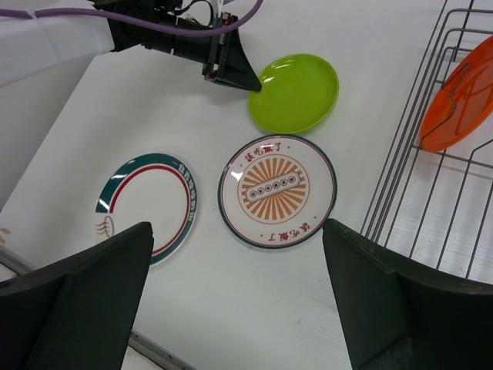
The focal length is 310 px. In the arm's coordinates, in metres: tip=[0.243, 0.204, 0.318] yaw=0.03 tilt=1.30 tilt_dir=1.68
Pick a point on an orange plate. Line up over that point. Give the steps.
Orange plate: pixel (461, 105)
Where the gripper would land: (308, 286)
Error right in the image ≈ 0.205 m
Error up in the image ≈ 0.185 m
Image right, in the arm's axes = (cos(yaw), sin(yaw)) = (cos(0.03), sin(0.03)) = (1.000, 0.030)
Image up, in the arm's axes = (-sin(yaw), cos(yaw)) = (-0.030, 1.000)
Move = error right × image right + error up × image up = 0.205 × (1.000, 0.030) + 0.185 × (-0.030, 1.000) = (0.199, 0.191) m
Target = tip + move = (0.243, 0.204) + (0.199, 0.191) = (0.442, 0.395) m
Length of the move = √(0.199² + 0.191²) = 0.276 m
Lined up to begin with (within 0.02 m)? 0.276 ≥ 0.02, so no
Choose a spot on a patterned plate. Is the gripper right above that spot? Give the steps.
Patterned plate: pixel (278, 184)
Where the gripper would land: (308, 286)
Error right in the image ≈ -0.031 m
Error up in the image ≈ 0.147 m
Image right, in the arm's axes = (cos(yaw), sin(yaw)) = (cos(0.03), sin(0.03)) = (1.000, 0.030)
Image up, in the arm's axes = (-sin(yaw), cos(yaw)) = (-0.030, 1.000)
Move = error right × image right + error up × image up = -0.031 × (1.000, 0.030) + 0.147 × (-0.030, 1.000) = (-0.035, 0.146) m
Target = tip + move = (0.243, 0.204) + (-0.035, 0.146) = (0.208, 0.350) m
Length of the move = √((-0.035)² + 0.146²) = 0.150 m
Lined up (within 0.02 m)? 0.150 ≥ 0.02, so no
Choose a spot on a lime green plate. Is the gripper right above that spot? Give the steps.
Lime green plate: pixel (298, 94)
Where the gripper would land: (308, 286)
Error right in the image ≈ 0.012 m, ignoring height (the point only appears left of the landing spot because of the viewpoint)
Error up in the image ≈ 0.302 m
Image right, in the arm's axes = (cos(yaw), sin(yaw)) = (cos(0.03), sin(0.03)) = (1.000, 0.030)
Image up, in the arm's axes = (-sin(yaw), cos(yaw)) = (-0.030, 1.000)
Move = error right × image right + error up × image up = 0.012 × (1.000, 0.030) + 0.302 × (-0.030, 1.000) = (0.003, 0.302) m
Target = tip + move = (0.243, 0.204) + (0.003, 0.302) = (0.246, 0.506) m
Length of the move = √(0.003² + 0.302²) = 0.302 m
Lined up (within 0.02 m)? 0.302 ≥ 0.02, so no
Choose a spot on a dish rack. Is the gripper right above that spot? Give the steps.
Dish rack: pixel (430, 213)
Where the gripper would land: (308, 286)
Error right in the image ≈ 0.165 m
Error up in the image ≈ 0.082 m
Image right, in the arm's axes = (cos(yaw), sin(yaw)) = (cos(0.03), sin(0.03)) = (1.000, 0.030)
Image up, in the arm's axes = (-sin(yaw), cos(yaw)) = (-0.030, 1.000)
Move = error right × image right + error up × image up = 0.165 × (1.000, 0.030) + 0.082 × (-0.030, 1.000) = (0.163, 0.087) m
Target = tip + move = (0.243, 0.204) + (0.163, 0.087) = (0.406, 0.291) m
Length of the move = √(0.163² + 0.087²) = 0.185 m
Lined up (within 0.02 m)? 0.185 ≥ 0.02, so no
